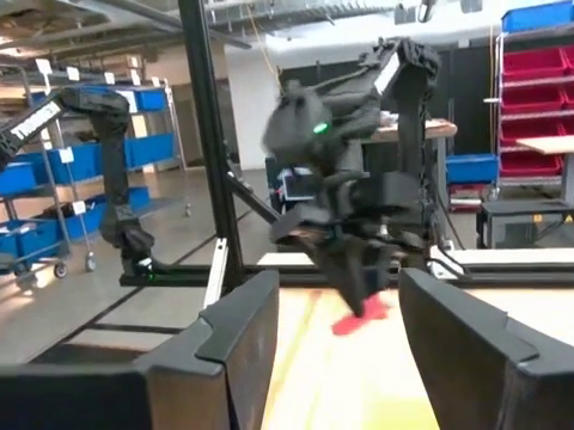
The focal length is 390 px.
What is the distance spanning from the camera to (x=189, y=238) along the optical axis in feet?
12.551

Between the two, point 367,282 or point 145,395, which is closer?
point 145,395

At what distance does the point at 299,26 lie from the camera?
517.7 centimetres

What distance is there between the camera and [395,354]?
51.9 centimetres

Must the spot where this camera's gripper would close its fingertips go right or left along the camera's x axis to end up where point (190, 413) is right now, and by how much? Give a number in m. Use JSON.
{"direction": "left", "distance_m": 0.027}

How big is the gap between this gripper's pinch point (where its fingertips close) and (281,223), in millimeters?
270

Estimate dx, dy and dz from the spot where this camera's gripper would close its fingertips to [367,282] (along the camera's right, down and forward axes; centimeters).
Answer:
(6.9, 5.2, 29.4)

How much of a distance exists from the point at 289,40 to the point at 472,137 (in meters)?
2.756

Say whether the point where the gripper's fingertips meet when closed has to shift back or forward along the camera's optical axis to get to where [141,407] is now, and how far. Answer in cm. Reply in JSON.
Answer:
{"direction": "back", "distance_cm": 7.3}

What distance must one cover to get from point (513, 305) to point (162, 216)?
179.06 inches

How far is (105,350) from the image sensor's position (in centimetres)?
216.2

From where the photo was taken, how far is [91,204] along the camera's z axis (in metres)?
3.589

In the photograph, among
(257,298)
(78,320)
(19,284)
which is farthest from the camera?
(19,284)

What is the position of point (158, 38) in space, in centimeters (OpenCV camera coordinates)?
(-163.0, -224.4, 496.7)

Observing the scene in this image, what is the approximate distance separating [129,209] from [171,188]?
168.57 inches

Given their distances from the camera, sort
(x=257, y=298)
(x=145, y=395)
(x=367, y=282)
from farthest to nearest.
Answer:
(x=367, y=282) > (x=257, y=298) > (x=145, y=395)

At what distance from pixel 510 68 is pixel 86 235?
418.8 centimetres

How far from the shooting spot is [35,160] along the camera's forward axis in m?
3.139

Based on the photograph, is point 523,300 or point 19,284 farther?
point 19,284

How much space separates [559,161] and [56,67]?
4492 millimetres

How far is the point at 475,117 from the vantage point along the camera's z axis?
12.912 ft

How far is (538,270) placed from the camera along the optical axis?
66.3 centimetres

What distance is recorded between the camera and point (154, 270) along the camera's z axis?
875 mm

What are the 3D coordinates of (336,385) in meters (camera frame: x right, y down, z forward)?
(0.062, 0.212, 0.476)

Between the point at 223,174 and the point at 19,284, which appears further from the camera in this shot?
the point at 19,284

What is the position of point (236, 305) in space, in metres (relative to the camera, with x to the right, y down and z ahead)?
(-0.010, 0.018, 0.079)

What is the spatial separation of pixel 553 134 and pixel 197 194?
4103mm
